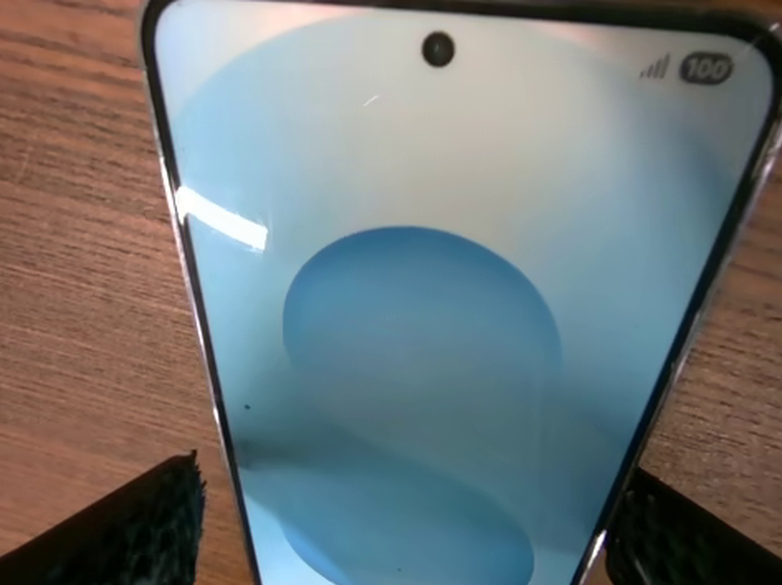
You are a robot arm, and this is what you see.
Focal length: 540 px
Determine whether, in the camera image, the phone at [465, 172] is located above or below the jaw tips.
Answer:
above
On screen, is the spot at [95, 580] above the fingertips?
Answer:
no
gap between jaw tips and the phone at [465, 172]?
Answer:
about 5.9 centimetres
